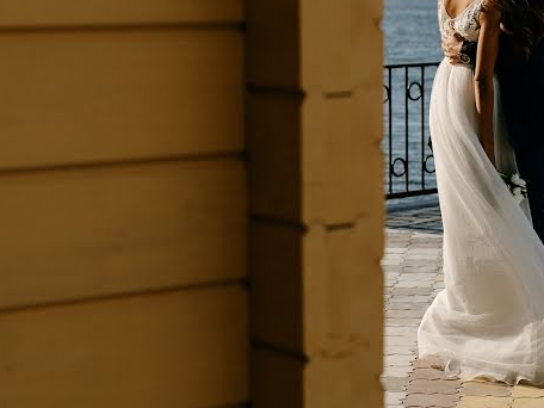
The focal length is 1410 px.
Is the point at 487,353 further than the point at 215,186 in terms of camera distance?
Yes

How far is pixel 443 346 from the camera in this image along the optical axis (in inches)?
240

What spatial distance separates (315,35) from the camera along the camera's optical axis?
7.21 feet

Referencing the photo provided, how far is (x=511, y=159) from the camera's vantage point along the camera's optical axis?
598cm

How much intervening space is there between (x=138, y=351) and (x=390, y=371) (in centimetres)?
395

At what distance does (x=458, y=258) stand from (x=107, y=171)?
3852 millimetres

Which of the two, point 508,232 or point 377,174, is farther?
point 508,232

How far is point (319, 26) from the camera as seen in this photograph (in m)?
2.20

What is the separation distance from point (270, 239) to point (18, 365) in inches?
17.7

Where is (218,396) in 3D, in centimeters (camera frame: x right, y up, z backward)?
(-9, -32, -235)

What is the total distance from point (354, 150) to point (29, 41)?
21.7 inches

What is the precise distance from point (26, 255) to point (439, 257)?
22.3 ft

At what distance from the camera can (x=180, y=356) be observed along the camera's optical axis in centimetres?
230

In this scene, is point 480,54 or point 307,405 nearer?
point 307,405

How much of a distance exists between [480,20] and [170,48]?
11.9 feet

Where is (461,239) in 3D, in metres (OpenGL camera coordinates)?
(0.79, -0.15, -5.87)

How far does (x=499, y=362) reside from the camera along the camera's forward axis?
19.2ft

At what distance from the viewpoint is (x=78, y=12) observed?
2.14m

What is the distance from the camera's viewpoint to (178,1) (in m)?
2.22

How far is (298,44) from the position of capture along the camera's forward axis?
7.18 feet

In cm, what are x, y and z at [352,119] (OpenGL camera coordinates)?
(13, 14, -227)
